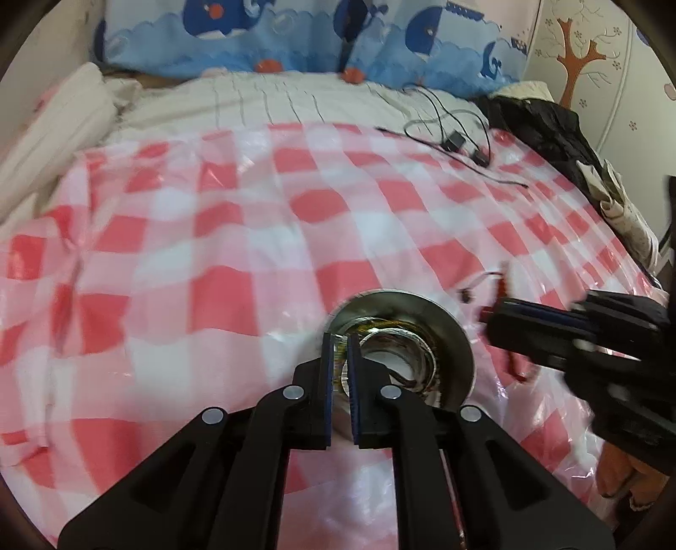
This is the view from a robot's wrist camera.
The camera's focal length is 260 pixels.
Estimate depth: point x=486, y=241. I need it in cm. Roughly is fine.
27 centimeters or so.
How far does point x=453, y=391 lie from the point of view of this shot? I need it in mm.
141 millimeters.
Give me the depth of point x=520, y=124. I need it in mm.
Its depth is about 518 millimeters.
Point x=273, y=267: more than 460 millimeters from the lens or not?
no
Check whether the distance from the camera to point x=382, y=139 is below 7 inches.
no
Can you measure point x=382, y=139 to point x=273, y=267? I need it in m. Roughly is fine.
My estimate is 0.35 meters.
